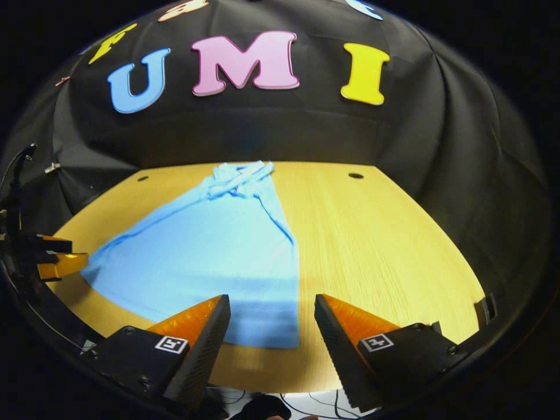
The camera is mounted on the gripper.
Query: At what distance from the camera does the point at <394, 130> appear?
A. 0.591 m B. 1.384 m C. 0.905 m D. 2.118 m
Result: A
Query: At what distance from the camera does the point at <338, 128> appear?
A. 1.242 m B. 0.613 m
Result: B
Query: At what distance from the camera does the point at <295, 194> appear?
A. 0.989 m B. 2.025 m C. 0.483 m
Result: C
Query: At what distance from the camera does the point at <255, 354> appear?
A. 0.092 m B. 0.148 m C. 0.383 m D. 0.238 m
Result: B
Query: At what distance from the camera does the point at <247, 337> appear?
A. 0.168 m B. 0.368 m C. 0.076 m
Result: A
